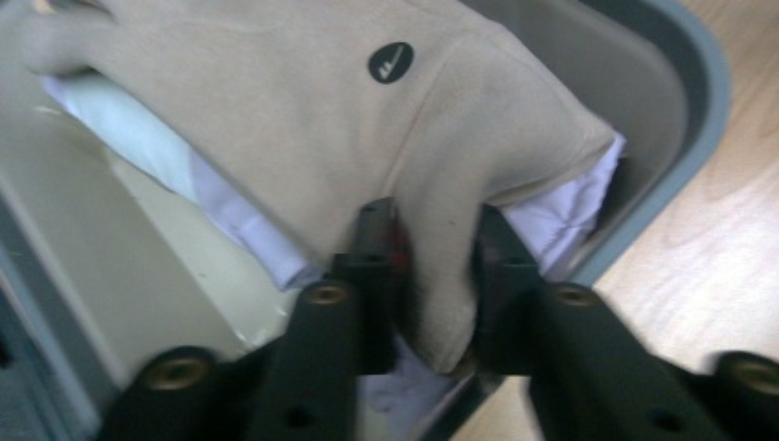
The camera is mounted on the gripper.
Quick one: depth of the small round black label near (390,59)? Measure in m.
Estimated at 0.114 m.
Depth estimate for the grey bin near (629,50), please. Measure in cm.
It's 12.0 cm away.
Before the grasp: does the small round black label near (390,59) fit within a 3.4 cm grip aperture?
yes
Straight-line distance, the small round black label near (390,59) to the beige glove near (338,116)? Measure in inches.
~0.9 in
